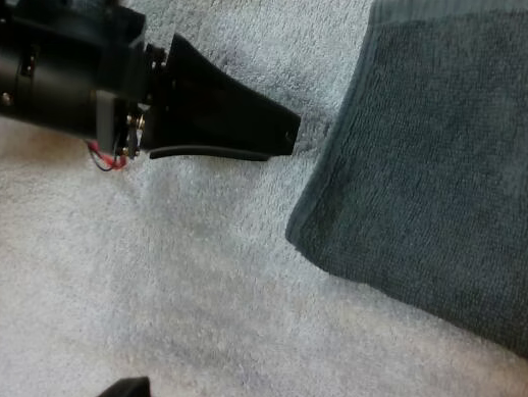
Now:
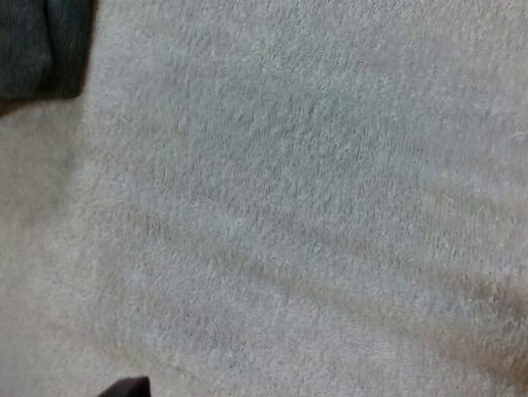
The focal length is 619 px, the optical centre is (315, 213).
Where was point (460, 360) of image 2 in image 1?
[473, 383]
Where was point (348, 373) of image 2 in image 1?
[360, 393]
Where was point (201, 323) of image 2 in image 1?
[213, 339]
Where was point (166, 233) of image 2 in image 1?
[180, 249]
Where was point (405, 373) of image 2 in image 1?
[417, 394]
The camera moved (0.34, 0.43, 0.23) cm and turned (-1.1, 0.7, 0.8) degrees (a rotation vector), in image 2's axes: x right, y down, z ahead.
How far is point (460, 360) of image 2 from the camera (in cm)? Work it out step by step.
Match in image 1: (473, 383)
Lens distortion: small
Corrected for the turn = (473, 383) rotated by (1.1, -0.7, -0.8) degrees = (466, 368)
Parallax in y = 368 - 360 = 8 px, too small to triangulate
Depth by eye: about 30.2 cm
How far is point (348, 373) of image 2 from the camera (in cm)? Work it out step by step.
Match in image 1: (360, 393)
Lens distortion: small
Corrected for the turn = (360, 393) rotated by (1.1, -0.7, -0.8) degrees = (355, 379)
Parallax in x = 355 - 348 = 7 px, too small to triangulate
Depth by eye: about 32.7 cm
